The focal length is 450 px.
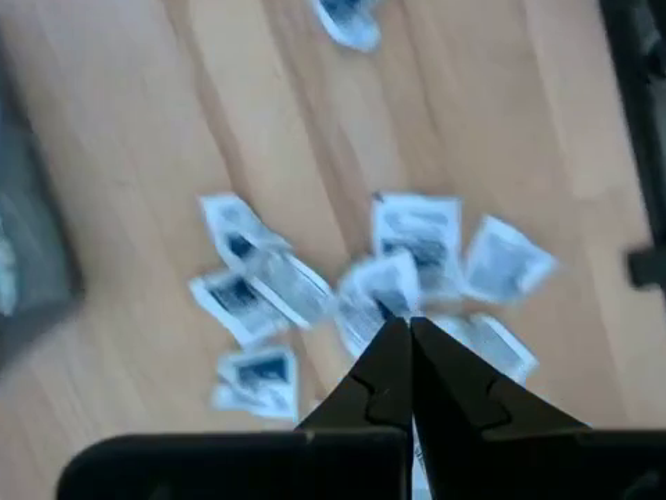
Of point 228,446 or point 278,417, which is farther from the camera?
point 278,417

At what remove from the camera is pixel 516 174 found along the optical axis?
0.252 metres

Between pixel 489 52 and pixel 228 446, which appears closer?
pixel 228 446

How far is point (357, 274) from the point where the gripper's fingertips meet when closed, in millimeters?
135

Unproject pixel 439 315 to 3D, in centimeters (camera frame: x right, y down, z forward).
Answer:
(6.2, 3.8, 25.9)

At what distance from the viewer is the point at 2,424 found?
253mm

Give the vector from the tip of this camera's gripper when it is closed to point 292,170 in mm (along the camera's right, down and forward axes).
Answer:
(-39, -63, 136)

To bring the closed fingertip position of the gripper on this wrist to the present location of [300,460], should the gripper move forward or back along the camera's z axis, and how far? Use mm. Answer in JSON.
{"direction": "back", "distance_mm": 74}

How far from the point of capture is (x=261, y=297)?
24.9cm

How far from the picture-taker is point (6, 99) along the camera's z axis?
226 millimetres

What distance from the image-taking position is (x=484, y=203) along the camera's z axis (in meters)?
0.253

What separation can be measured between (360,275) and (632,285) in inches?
6.79

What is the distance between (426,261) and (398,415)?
7.61 inches

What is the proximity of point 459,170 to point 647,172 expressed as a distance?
11.7 centimetres

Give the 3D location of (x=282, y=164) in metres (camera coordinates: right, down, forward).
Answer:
(-0.027, -0.046, 0.244)

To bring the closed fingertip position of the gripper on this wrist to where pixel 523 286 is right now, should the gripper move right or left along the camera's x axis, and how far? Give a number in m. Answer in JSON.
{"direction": "right", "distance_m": 0.094}

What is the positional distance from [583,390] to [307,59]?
259mm

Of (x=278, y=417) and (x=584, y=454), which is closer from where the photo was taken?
(x=584, y=454)

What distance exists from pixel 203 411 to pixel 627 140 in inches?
11.56

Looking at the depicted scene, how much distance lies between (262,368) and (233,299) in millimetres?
43

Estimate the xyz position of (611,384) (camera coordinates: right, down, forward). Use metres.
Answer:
(0.178, 0.086, 0.273)

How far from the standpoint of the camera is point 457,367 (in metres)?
0.075

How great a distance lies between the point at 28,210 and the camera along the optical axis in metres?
0.230

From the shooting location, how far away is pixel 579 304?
0.869 ft

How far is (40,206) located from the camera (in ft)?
0.764
